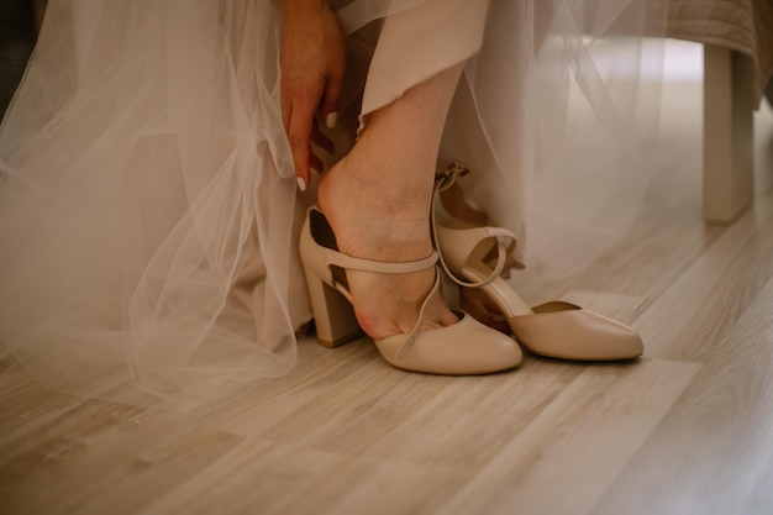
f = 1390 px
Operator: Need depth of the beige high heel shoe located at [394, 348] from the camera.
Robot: about 129.7 centimeters
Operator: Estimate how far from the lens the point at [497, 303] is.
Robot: about 136.4 centimeters
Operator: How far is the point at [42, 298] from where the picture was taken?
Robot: about 133.6 centimeters
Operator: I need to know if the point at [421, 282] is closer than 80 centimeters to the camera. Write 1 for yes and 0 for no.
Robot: 0
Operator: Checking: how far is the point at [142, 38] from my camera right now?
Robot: about 132.8 centimeters
